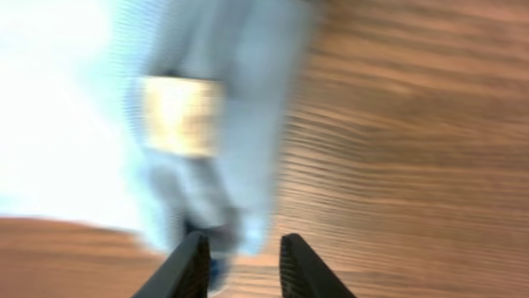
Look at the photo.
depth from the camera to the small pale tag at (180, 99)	154 mm
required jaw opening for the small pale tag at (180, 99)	36 mm
